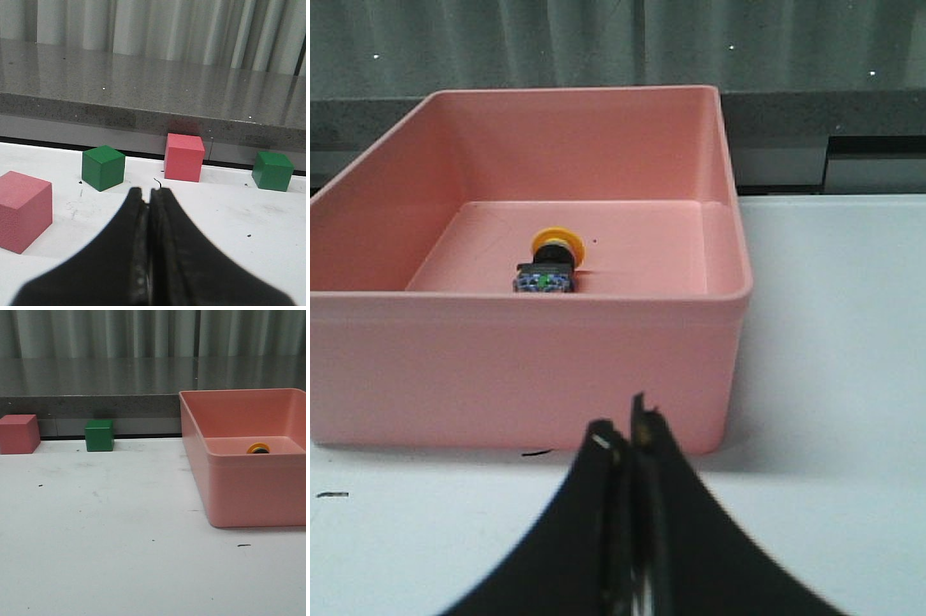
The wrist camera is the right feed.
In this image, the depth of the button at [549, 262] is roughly 16.7 inches.
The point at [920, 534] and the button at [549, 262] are 10.3 inches apart.
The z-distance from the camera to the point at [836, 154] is 21.9 inches.
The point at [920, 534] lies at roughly 10.9 inches from the camera.
